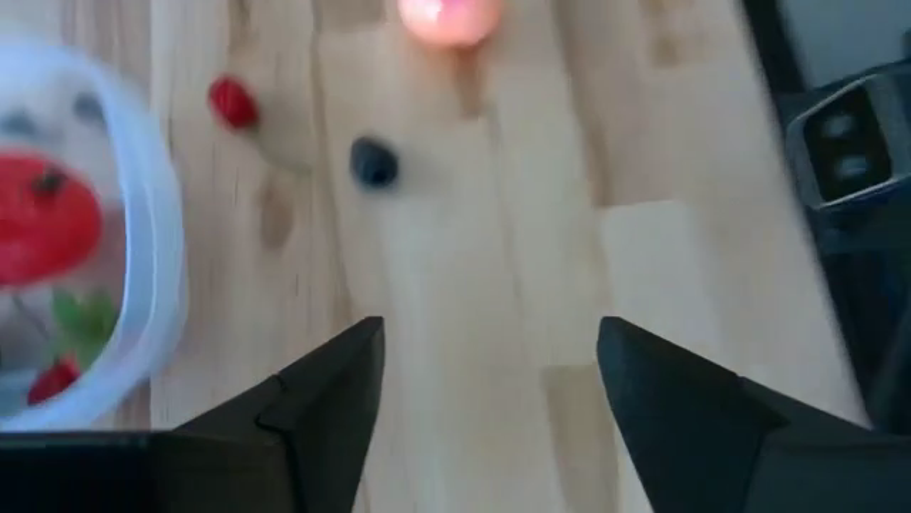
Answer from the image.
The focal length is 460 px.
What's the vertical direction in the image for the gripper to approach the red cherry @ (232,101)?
up
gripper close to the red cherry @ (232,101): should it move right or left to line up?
left
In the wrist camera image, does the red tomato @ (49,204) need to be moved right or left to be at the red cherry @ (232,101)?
right
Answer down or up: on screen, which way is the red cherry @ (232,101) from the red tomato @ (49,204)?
up
